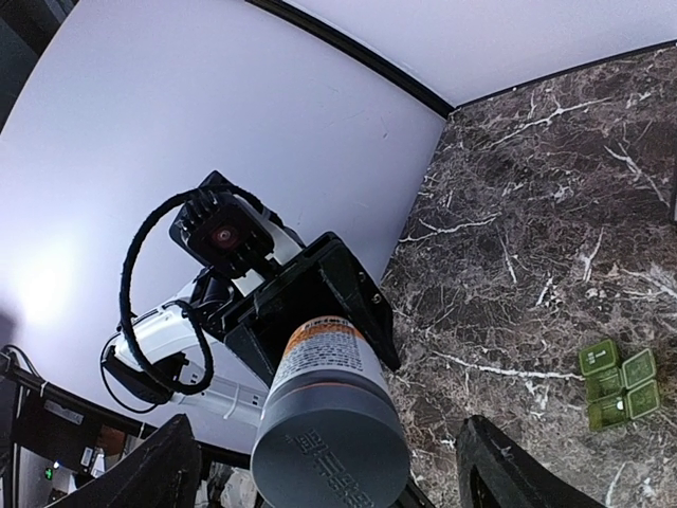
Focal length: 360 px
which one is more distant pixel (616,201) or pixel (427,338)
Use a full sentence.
Depth comparison of pixel (616,201) and pixel (427,338): the farther is pixel (427,338).
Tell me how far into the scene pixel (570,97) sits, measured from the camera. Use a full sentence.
The depth of pixel (570,97) is 45.7 cm.
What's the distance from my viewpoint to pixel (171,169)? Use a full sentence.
From the look of it, pixel (171,169) is 68.4 cm from the camera.
